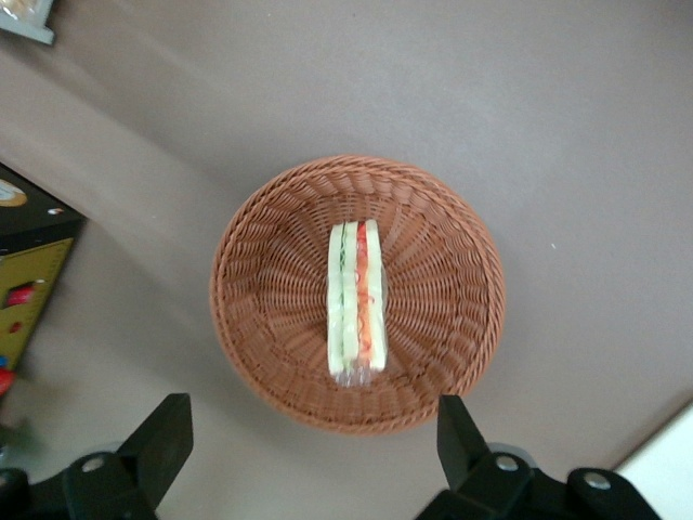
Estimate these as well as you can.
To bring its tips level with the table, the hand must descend 0.304 metres.
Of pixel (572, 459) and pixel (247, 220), pixel (247, 220) is higher.
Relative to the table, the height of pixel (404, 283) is 0.022 metres.
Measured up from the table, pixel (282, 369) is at 0.027 metres.
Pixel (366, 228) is 0.042 metres above the table.
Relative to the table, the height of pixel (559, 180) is 0.000 metres.
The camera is 0.447 metres above the table.
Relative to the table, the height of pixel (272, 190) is 0.058 metres.
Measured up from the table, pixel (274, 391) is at 0.048 metres.
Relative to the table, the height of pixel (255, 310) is 0.016 metres.
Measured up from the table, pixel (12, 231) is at 0.101 metres.
